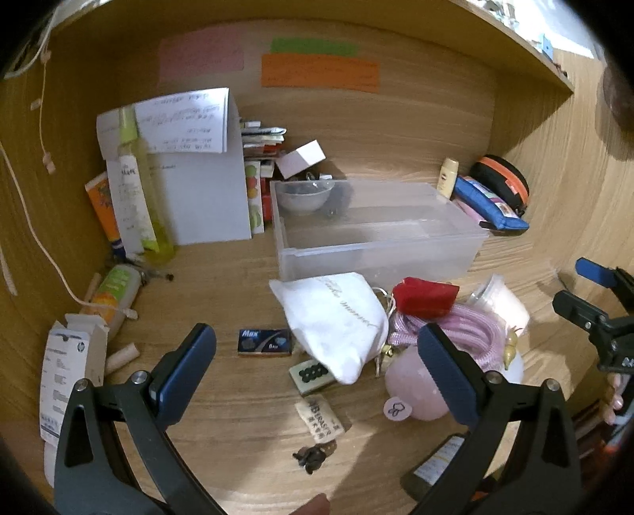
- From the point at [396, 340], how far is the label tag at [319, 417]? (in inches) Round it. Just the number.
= 3
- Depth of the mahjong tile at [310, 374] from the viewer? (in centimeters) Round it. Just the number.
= 17
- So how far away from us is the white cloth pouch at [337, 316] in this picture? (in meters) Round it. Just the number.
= 0.18
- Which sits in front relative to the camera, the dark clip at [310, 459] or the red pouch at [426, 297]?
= dark clip
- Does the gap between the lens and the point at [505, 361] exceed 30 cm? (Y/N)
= N
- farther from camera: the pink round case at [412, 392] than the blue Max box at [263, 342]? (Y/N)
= N
